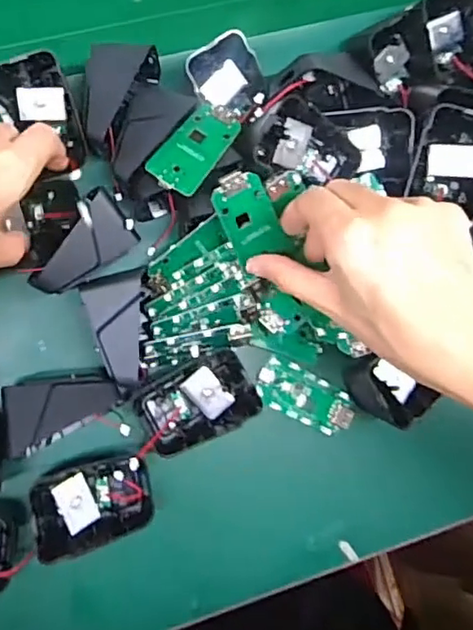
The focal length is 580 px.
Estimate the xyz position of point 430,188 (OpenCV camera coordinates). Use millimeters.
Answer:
(119, -81, 367)

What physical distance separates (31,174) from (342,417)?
0.244m

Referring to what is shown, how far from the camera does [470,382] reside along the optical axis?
0.270 metres

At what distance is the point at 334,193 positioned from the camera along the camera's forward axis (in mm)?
297

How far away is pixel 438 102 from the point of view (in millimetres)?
349

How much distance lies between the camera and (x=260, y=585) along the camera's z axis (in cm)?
38.2

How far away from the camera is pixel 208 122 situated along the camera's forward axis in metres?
0.334

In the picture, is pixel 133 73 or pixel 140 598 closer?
pixel 133 73

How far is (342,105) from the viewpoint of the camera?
1.220ft

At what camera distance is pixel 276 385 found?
1.251ft

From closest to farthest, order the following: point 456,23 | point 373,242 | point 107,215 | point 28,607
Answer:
point 373,242, point 107,215, point 28,607, point 456,23

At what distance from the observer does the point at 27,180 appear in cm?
26.5

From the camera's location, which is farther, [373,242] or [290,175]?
[290,175]

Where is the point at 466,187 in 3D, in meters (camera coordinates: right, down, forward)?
(0.139, -0.080, 0.362)

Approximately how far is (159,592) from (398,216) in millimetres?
265

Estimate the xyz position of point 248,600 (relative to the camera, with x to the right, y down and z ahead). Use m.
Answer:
(0.006, 0.173, 0.380)

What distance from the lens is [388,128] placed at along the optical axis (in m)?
0.370

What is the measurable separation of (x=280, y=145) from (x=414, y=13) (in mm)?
130

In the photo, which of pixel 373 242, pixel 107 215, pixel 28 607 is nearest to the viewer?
pixel 373 242

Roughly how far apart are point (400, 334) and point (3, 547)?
24.9 centimetres

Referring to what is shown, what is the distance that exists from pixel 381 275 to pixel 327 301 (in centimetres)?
3.7

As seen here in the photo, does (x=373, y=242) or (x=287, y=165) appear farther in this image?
(x=287, y=165)

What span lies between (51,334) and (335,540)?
0.727 feet
